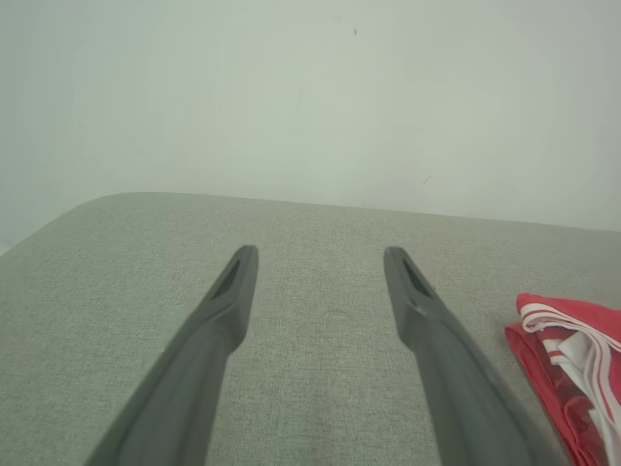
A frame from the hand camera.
| the spot at (565, 32) depth | 52.7 cm |
| depth at the spot at (206, 214) | 41.3 cm |
| the spot at (314, 354) to the spot at (331, 449) depth separation | 5.1 cm |
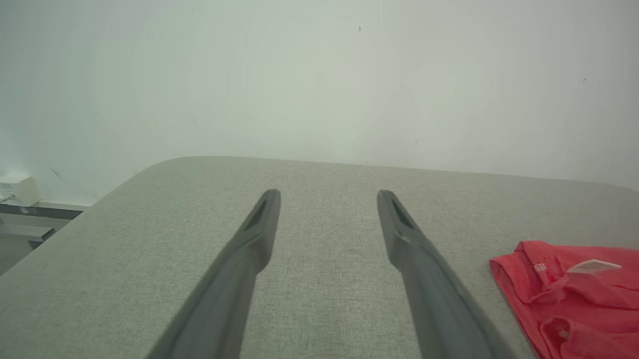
| the spot at (413, 204) depth | 34.0 cm |
| depth at the spot at (64, 327) | 18.0 cm |
